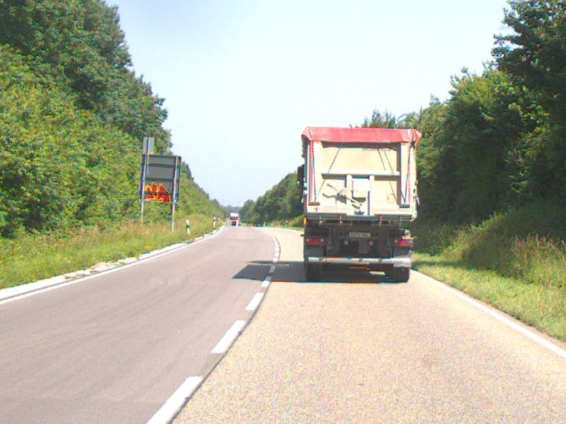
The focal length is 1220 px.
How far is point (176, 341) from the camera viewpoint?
1472 centimetres

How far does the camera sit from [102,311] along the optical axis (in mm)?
18434

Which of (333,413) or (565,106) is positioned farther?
(565,106)

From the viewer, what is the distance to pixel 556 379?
37.7 ft

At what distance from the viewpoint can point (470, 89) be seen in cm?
4941

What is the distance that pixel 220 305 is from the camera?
20001 mm

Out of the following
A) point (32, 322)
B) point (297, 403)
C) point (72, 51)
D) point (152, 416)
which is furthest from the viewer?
point (72, 51)

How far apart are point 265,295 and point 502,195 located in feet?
85.8

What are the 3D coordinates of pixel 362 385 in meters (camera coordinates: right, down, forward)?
(0.71, 1.49, 10.98)

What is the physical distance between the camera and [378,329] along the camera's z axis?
638 inches

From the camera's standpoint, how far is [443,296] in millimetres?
22972

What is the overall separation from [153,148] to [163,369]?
58033 mm

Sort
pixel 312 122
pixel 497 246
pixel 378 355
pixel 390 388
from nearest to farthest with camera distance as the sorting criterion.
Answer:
pixel 390 388 < pixel 378 355 < pixel 312 122 < pixel 497 246

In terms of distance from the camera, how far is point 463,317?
18235 millimetres

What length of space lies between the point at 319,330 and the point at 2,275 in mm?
10046

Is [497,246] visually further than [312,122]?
Yes

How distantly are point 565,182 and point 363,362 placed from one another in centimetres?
2651

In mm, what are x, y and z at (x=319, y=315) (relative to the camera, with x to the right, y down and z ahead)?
(557, 1498, 18488)

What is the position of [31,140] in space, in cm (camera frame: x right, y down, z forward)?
(-820, -222, 4083)

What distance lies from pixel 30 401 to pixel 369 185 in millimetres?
17135

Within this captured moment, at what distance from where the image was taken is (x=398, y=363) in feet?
41.8

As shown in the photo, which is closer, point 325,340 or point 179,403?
point 179,403

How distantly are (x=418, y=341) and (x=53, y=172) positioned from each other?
32014mm
